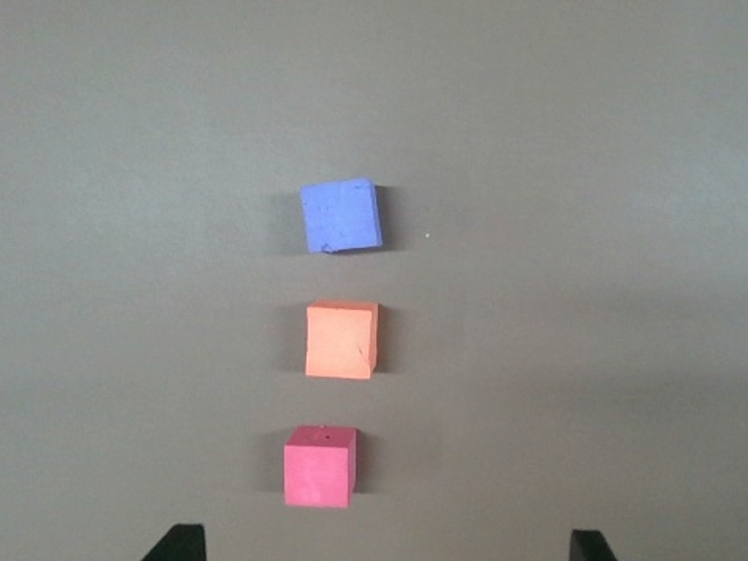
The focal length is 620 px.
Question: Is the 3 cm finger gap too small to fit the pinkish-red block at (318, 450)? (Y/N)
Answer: Y

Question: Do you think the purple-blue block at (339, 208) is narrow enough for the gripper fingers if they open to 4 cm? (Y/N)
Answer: N

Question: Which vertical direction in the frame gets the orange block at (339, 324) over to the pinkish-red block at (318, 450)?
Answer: down

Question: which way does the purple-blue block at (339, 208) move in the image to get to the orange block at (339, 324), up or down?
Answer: down

